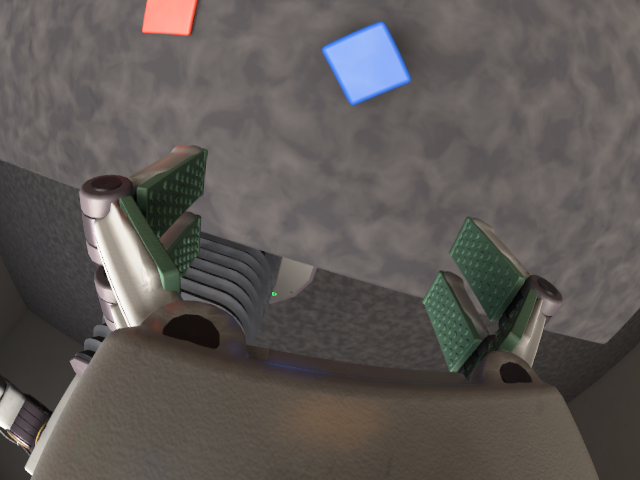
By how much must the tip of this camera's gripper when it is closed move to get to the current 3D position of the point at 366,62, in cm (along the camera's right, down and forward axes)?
(3.5, -14.5, 9.1)

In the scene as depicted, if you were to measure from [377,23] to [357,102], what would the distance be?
0.073m

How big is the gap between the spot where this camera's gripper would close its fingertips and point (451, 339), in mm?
69

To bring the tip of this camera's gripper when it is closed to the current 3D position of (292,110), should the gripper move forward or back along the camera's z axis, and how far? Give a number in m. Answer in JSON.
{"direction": "forward", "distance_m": 0.171}

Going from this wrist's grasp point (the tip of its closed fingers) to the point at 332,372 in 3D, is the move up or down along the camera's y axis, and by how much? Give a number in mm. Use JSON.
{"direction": "down", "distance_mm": 22}

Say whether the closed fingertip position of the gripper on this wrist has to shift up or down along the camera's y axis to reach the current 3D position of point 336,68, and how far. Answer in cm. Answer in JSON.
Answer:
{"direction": "up", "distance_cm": 14.2}

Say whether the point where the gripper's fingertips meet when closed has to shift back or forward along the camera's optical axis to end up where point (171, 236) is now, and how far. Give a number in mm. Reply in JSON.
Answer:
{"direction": "back", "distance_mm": 24}

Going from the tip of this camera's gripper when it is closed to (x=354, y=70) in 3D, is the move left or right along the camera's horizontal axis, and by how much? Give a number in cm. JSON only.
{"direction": "right", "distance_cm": 2.5}

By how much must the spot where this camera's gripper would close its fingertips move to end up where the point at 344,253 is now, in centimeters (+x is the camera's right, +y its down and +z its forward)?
(2.8, 2.0, 26.7)

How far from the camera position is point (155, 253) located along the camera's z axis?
5.1cm

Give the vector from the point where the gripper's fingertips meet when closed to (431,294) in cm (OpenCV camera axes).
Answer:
(5.0, 2.9, 1.0)

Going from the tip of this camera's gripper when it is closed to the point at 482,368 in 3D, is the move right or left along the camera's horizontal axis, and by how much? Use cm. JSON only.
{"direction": "right", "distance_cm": 2.5}

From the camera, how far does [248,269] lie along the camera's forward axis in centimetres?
71.1

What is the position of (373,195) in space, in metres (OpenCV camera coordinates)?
(0.062, -0.051, 0.344)

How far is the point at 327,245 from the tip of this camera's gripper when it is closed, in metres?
0.263

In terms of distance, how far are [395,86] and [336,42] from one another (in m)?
0.062

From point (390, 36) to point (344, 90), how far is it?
0.206 ft

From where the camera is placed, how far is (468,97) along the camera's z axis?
263 mm

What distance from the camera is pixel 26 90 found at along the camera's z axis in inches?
11.65

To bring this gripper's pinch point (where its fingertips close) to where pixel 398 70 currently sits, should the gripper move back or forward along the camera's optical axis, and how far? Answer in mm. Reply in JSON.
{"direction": "forward", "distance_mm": 91}
